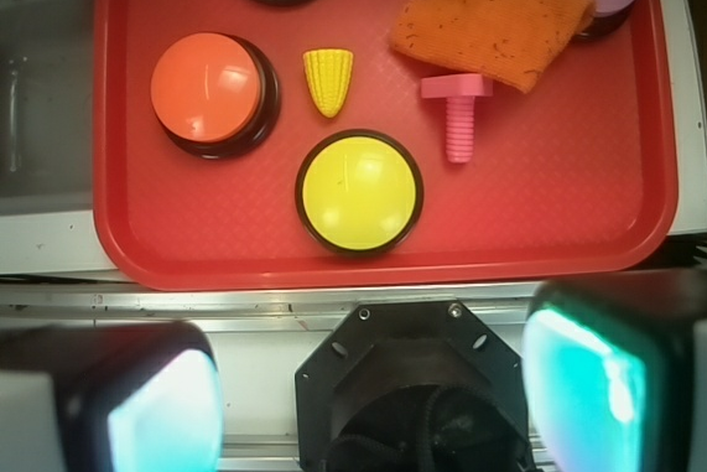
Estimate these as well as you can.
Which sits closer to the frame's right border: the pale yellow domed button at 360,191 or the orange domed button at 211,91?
the pale yellow domed button

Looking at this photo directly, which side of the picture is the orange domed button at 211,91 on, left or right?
left

